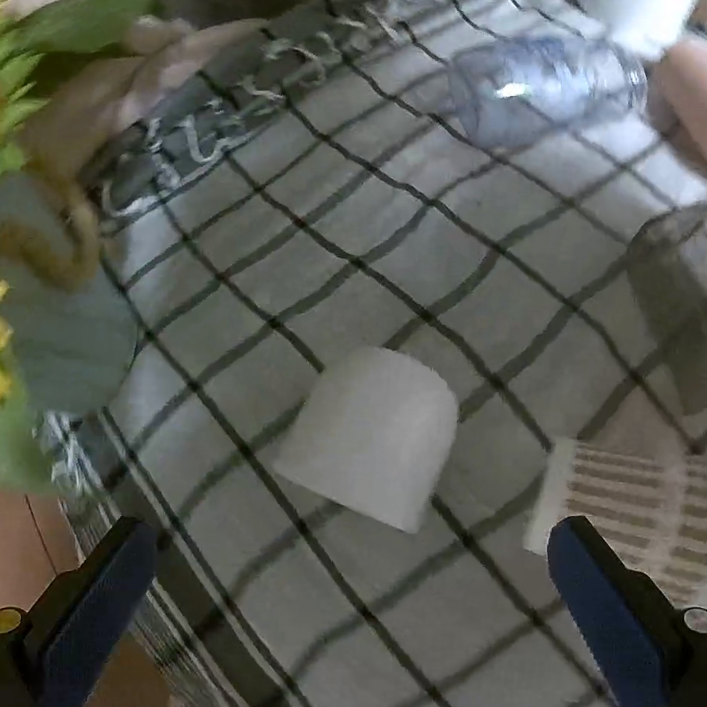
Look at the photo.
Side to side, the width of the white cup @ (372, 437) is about 6.5 cm.
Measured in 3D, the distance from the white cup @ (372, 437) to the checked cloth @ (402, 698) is 13.6 cm.
